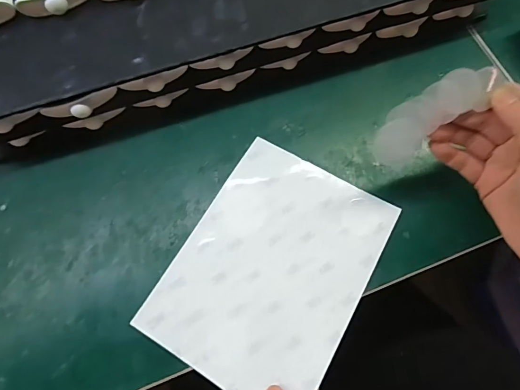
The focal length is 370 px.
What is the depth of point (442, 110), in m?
0.249
